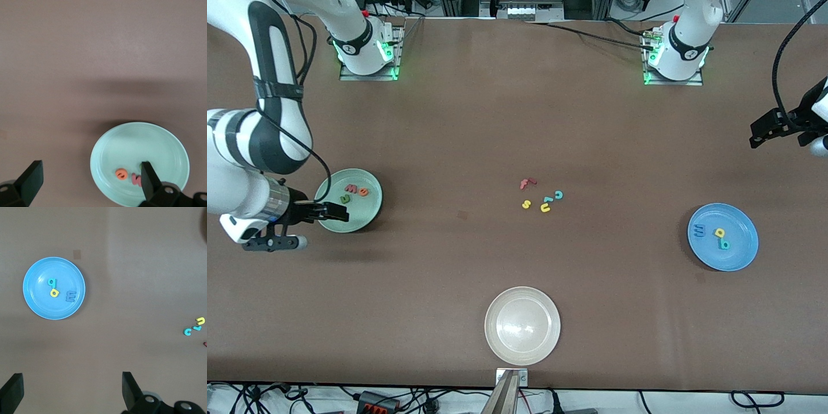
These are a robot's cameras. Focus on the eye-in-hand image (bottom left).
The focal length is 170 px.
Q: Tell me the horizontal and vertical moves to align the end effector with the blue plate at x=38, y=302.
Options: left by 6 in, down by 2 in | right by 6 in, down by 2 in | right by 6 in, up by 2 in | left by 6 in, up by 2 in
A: left by 6 in, up by 2 in
